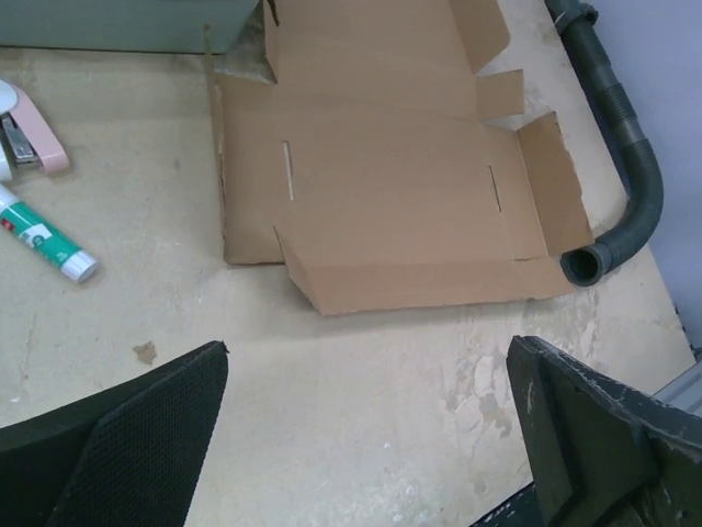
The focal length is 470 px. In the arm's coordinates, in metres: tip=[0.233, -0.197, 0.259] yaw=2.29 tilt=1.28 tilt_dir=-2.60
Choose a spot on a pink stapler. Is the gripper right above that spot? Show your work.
Pink stapler: at (15, 126)
Going straight down, the gripper lands at: (218, 411)
Gap right in the image ≈ -0.162 m
Gap up in the image ≈ 0.174 m
Image right, in the arm's axes = (cos(yaw), sin(yaw)) = (cos(2.29), sin(2.29)) = (-0.659, 0.752)
Image up, in the arm's axes = (-sin(yaw), cos(yaw)) = (-0.752, -0.659)
Move = gap right × image right + gap up × image up = -0.162 × (-0.659, 0.752) + 0.174 × (-0.752, -0.659) = (-0.024, -0.236) m
New position = tip + move = (0.233, -0.197) + (-0.024, -0.236) = (0.209, -0.433) m
Distance to move = √((-0.024)² + (-0.236)²) = 0.237 m
Lined up (within 0.02 m)? 0.237 ≥ 0.02, so no
